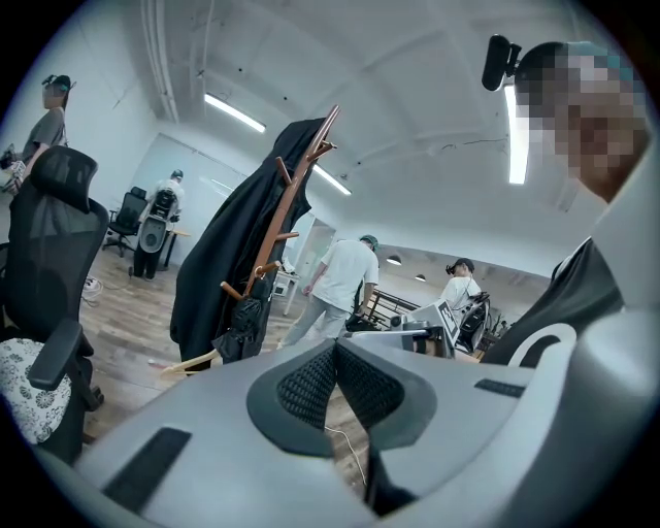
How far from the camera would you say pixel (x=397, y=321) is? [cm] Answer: That's 23.4 cm.
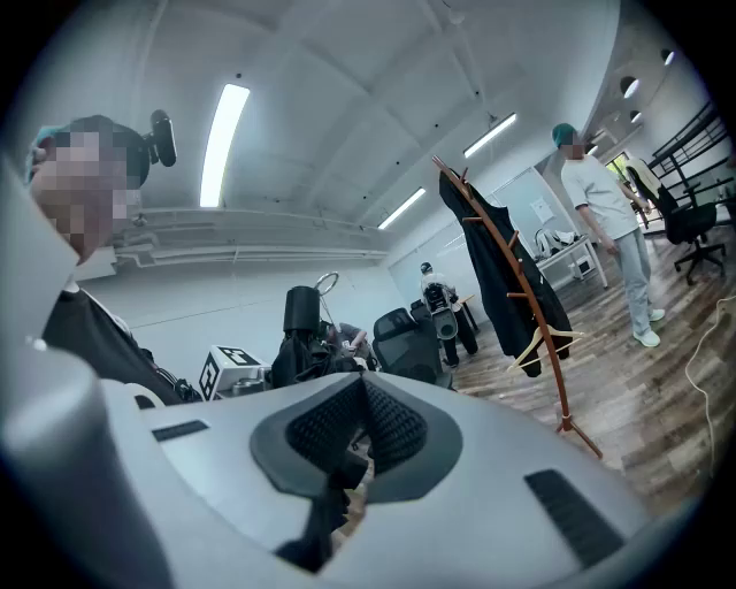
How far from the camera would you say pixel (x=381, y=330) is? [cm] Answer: That's 127.3 cm.
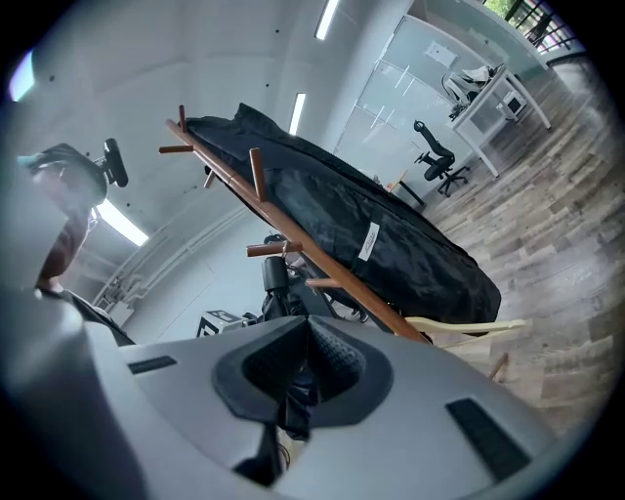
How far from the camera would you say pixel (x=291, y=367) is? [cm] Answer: That's 8.3 cm.
